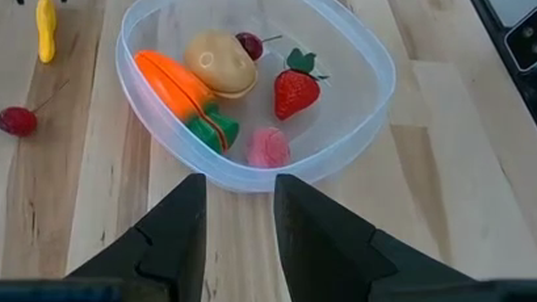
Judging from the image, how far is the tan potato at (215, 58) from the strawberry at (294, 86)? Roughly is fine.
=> 2 in
